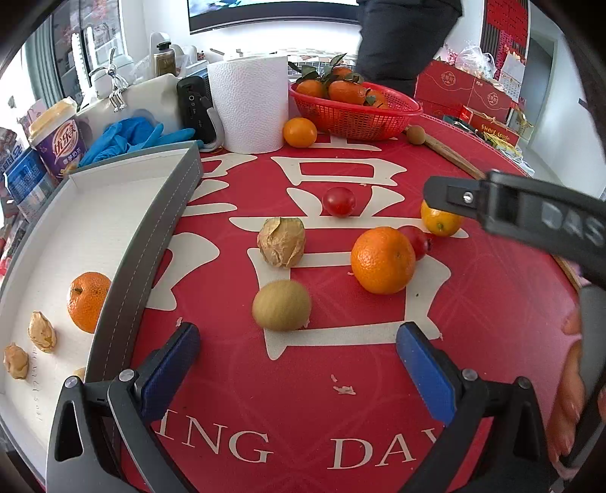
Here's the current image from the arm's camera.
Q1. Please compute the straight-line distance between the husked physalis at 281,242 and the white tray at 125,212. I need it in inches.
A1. roughly 6.2 inches

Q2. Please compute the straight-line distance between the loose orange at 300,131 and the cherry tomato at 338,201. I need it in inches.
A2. roughly 3.9 inches

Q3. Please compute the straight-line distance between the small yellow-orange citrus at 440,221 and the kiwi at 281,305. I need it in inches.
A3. roughly 4.5 inches

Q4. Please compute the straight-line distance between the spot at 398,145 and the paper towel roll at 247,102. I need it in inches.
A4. roughly 6.9 inches

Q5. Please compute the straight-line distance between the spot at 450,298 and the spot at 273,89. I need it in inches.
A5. roughly 8.6 inches

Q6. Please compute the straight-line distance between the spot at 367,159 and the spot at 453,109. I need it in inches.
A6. roughly 54.7 inches

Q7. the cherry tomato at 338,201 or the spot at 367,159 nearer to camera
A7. the cherry tomato at 338,201

